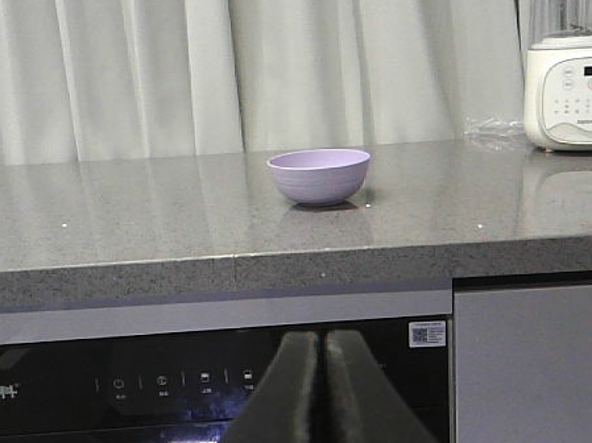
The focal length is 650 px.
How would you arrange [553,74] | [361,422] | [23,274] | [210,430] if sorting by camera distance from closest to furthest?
[361,422], [23,274], [210,430], [553,74]

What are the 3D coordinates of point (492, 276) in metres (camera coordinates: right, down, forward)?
(0.201, 0.056, 0.669)

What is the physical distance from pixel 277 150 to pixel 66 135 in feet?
1.346

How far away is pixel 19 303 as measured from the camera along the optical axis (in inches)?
27.27

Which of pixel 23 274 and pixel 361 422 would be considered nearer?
pixel 361 422

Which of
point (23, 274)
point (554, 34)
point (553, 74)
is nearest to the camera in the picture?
point (23, 274)

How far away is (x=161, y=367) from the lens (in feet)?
2.391

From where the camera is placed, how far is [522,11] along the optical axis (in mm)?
1196

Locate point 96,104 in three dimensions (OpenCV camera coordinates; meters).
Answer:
(-0.379, -0.224, 1.283)

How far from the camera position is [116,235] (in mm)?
781

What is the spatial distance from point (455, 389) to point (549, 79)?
53.1 centimetres

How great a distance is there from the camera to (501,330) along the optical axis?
0.700m

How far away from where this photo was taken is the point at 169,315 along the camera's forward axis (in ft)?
2.322

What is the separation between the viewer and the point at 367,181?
0.963m

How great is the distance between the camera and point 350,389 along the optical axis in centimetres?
9.5

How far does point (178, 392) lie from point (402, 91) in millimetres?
760

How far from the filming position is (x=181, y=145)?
4.275 feet

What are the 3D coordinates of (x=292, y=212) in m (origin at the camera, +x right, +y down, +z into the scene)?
(-0.005, -0.011, 0.819)

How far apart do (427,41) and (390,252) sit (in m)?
0.683

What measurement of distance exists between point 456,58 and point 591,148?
0.349m

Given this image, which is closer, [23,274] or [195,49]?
[23,274]

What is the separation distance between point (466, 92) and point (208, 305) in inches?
30.97

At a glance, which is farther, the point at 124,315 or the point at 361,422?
the point at 124,315
